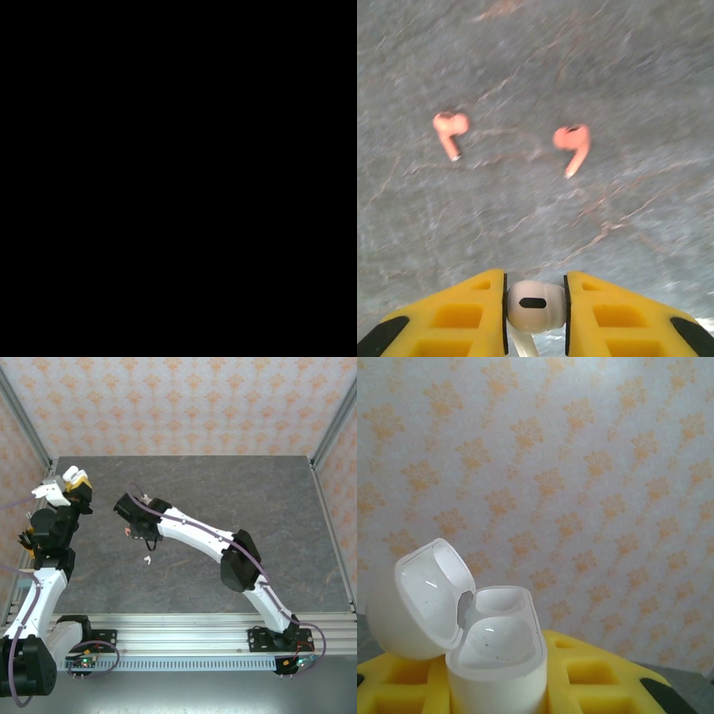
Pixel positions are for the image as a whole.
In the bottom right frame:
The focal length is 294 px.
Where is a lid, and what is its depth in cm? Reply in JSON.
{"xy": [422, 602], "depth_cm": 6.5}
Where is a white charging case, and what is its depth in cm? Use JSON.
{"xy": [497, 654], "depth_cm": 6.5}
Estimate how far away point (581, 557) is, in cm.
59.5
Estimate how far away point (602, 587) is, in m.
0.635
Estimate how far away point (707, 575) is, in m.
0.680
